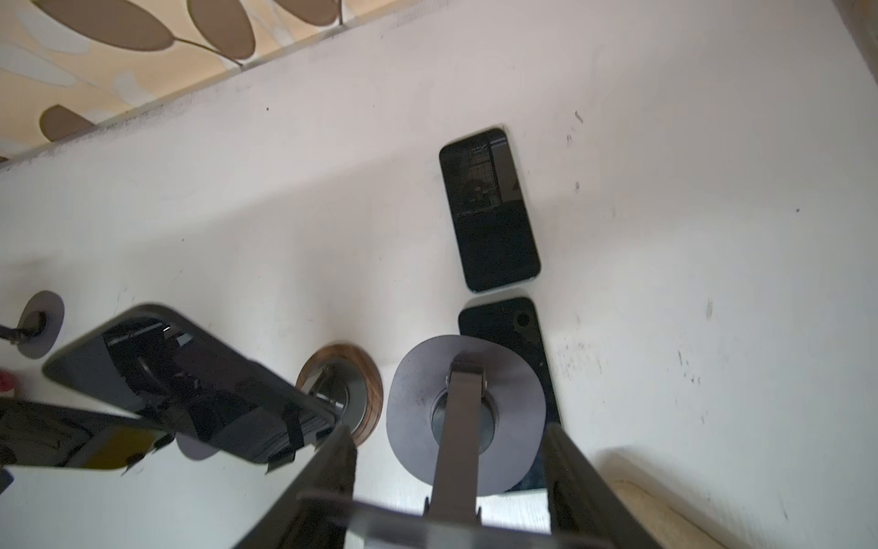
the phone seen at (483, 187) how wide
Roughly is fine.
~0.07 m

Looking at this picture, how long is the phone seen at (483, 187)? Roughly is fine.
~0.15 m

